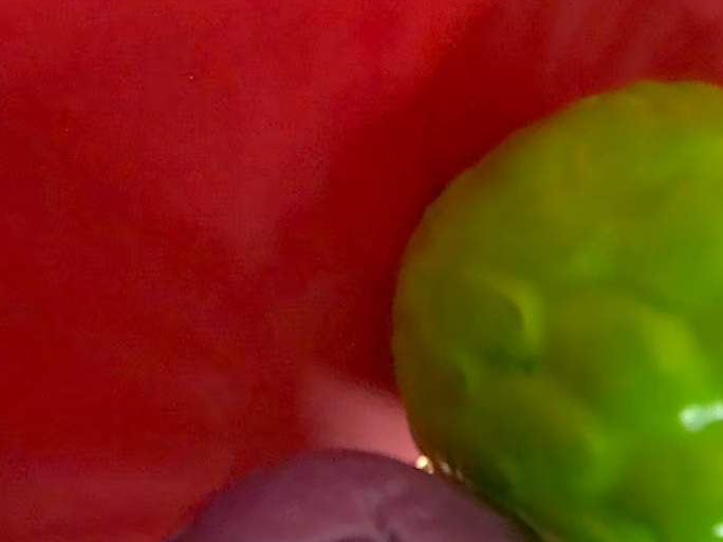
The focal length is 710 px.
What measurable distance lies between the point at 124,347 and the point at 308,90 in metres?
0.042

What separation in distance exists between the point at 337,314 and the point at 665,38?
69 millimetres

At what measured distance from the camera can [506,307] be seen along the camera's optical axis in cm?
8.6

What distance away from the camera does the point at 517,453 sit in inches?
3.45

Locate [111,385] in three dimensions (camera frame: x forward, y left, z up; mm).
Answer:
(102, 36, -15)

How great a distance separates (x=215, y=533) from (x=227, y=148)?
0.044 m

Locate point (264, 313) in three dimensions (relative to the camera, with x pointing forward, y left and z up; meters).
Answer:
(0.118, 0.016, -0.006)

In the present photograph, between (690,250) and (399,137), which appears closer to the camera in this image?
(690,250)

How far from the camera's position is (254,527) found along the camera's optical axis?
0.079 m

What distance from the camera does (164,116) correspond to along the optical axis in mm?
82

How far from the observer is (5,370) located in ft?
0.272

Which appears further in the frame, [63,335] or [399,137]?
[399,137]

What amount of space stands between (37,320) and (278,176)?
3.7cm

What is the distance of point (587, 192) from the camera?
0.083 metres

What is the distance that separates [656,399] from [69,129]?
67mm

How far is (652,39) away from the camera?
0.117 metres

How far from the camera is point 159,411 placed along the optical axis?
111 mm

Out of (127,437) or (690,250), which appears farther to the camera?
(127,437)

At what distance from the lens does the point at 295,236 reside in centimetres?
11.3

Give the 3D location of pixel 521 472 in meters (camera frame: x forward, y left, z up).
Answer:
(0.088, -0.019, -0.022)

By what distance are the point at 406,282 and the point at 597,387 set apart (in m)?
0.033
